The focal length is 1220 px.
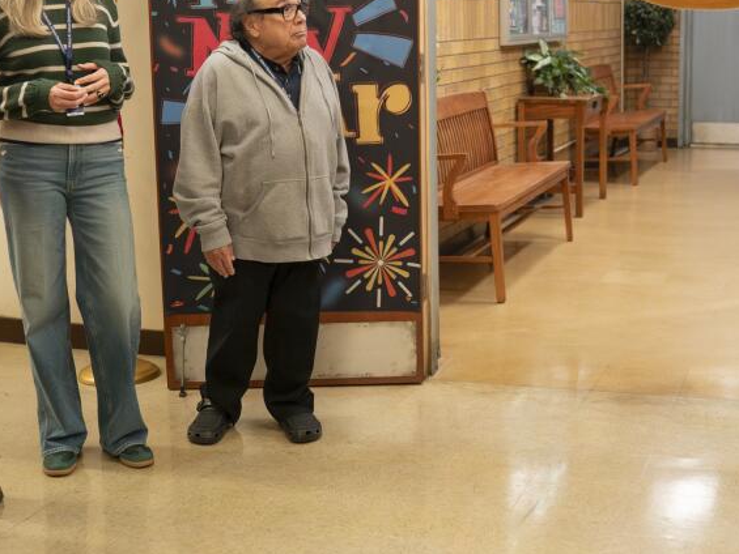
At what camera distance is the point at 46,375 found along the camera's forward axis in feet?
12.4

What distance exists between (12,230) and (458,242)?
12.3 feet

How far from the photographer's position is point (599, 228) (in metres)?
7.76

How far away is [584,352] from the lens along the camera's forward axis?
495cm

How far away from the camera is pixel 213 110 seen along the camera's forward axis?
380 cm

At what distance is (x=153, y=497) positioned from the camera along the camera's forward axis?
11.9ft

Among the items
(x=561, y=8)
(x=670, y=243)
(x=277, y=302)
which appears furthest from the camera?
(x=561, y=8)

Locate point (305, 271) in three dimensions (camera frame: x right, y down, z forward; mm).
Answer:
(-204, -20, 4002)

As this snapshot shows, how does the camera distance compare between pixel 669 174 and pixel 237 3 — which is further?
pixel 669 174

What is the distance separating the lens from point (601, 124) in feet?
30.0

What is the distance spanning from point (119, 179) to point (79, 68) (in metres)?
0.37

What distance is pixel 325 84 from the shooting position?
3.99 m

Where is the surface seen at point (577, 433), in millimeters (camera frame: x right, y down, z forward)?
(686, 516, 4005)

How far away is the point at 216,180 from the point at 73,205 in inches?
16.6

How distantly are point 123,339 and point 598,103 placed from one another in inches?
254

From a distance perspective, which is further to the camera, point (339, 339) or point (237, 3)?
point (339, 339)

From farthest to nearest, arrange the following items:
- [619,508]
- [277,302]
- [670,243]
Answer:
[670,243], [277,302], [619,508]

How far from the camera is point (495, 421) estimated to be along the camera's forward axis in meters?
4.15

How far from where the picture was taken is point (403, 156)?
4.39m

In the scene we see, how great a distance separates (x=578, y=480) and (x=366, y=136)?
1.49 meters

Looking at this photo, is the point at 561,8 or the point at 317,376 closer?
the point at 317,376

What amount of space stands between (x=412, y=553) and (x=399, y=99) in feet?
5.84

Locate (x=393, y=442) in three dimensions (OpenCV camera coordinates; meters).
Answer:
(0.08, 0.53, 3.98)
